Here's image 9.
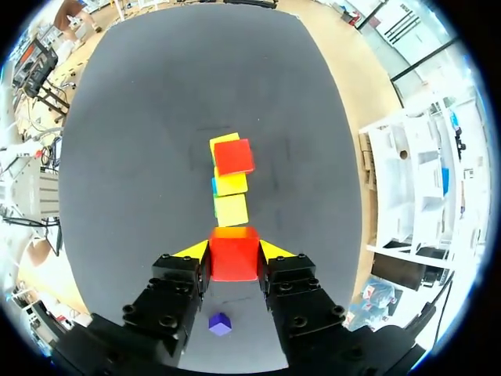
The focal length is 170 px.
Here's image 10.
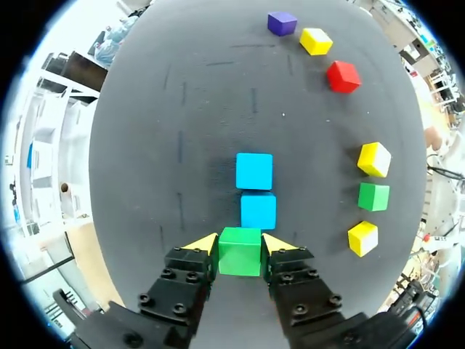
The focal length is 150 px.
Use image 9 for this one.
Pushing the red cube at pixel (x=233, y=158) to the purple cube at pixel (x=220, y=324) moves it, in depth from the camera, farther
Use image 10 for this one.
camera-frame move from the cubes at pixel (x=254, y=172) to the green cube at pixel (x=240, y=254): 1.2 cm to the left, 5.9 cm down and 2.8 cm back
